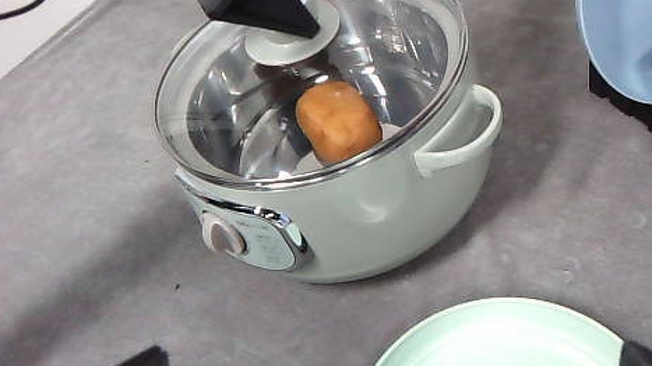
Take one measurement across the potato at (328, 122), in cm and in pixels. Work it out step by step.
Physical size ≈ 5.9 cm
Edge pixels: (304, 137), (367, 100)
Size in the image = √((367 - 304)² + (137 - 100)²) = 73 px
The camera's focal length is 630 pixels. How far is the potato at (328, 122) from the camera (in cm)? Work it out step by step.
Distance = focal length · physical size / size in the image = 630 · 5.9 / 73 = 50.9 cm
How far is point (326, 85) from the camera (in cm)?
51.3
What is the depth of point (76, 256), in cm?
59.9
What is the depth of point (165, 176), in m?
0.64
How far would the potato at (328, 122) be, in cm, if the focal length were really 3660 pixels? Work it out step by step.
Distance = focal length · physical size / size in the image = 3660 · 5.9 / 73 = 295.8 cm
